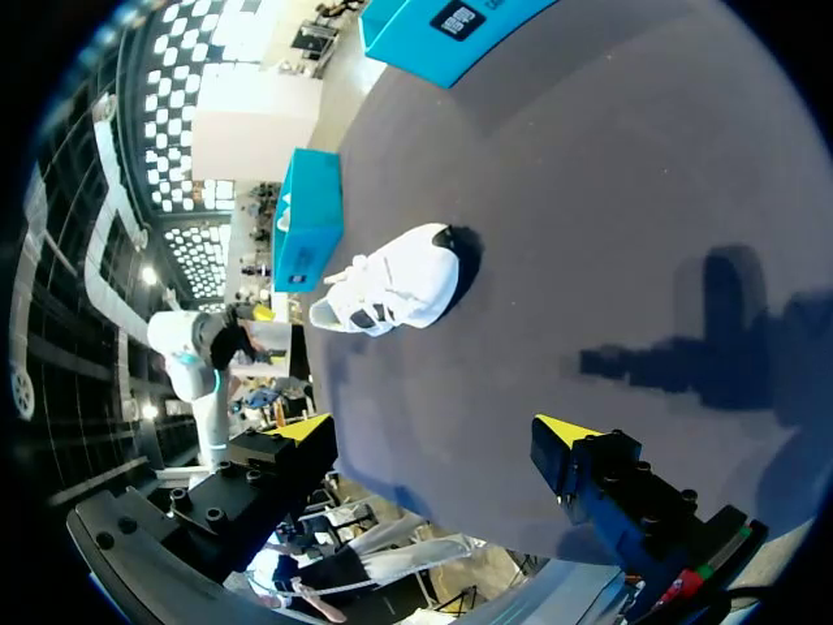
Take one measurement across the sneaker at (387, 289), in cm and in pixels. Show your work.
Real size ≈ 9.8 cm
Edges: (370, 254), (404, 325)
Apparent size = sqrt((404 - 370)^2 + (325 - 254)^2) = 79 px
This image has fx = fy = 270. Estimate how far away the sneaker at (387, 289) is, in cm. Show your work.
Distance from the camera = focal length * real size / apparent size = 270 * 9.8 / 79 = 33.5 cm
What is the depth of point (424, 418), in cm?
39.3
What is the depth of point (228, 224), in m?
5.223
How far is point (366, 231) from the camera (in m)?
0.514
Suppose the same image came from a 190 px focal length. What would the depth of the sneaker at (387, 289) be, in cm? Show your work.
Distance from the camera = focal length * real size / apparent size = 190 * 9.8 / 79 = 23.6 cm
